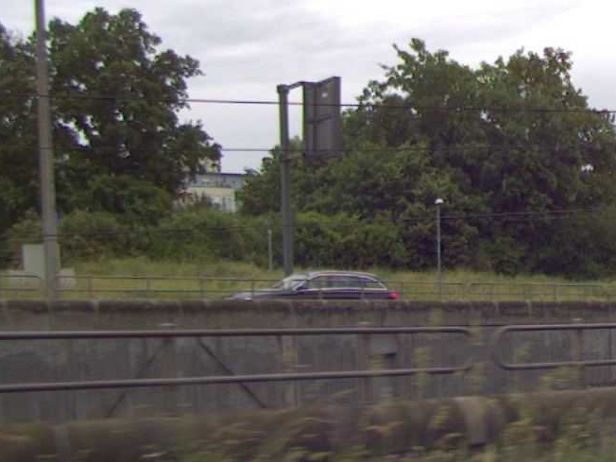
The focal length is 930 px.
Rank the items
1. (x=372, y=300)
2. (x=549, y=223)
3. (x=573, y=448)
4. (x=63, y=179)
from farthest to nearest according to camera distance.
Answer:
(x=549, y=223)
(x=63, y=179)
(x=372, y=300)
(x=573, y=448)

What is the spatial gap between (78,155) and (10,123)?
3418 mm

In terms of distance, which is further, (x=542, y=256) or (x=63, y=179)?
(x=542, y=256)

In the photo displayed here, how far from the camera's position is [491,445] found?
5.43 m

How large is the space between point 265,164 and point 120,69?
56.5 feet

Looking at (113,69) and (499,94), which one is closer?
(113,69)

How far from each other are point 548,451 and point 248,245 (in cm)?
4013

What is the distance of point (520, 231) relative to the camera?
54.4 metres

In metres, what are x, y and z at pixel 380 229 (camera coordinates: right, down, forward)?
(3.91, -0.08, 49.02)

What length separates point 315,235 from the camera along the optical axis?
47081 mm

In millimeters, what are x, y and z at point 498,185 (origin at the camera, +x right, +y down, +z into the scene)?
(11433, -2607, 54760)

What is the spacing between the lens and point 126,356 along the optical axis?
61.0 feet

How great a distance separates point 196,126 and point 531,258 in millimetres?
20277

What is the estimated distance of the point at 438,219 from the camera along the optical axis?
53.0 m

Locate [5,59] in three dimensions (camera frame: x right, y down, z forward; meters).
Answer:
(-13.70, -7.52, 46.45)

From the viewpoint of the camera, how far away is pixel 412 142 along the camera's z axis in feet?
180

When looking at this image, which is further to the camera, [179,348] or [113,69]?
[113,69]

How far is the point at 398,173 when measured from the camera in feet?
168

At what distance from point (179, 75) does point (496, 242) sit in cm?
1926

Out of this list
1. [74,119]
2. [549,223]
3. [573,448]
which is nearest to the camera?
[573,448]

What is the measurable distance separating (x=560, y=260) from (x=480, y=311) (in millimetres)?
34699

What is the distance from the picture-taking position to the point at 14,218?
4431cm

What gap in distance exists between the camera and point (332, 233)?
46.9 meters
